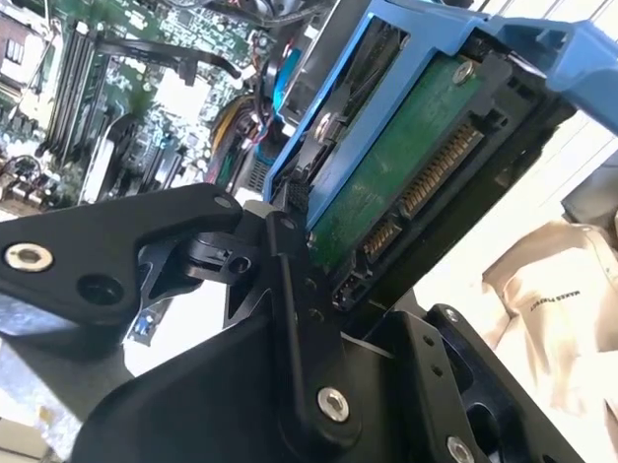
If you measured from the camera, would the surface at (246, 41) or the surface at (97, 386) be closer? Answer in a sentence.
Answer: Comparing the surface at (246, 41) with the surface at (97, 386), the nearer to the camera is the surface at (97, 386).
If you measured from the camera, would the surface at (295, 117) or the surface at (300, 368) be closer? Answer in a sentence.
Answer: Comparing the surface at (295, 117) with the surface at (300, 368), the nearer to the camera is the surface at (300, 368).
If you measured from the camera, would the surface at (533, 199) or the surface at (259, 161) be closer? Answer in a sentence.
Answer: Comparing the surface at (533, 199) with the surface at (259, 161), the nearer to the camera is the surface at (259, 161).
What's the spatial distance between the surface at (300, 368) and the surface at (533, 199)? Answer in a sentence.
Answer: The surface at (533, 199) lies at a distance from the surface at (300, 368) of about 19.8 inches.
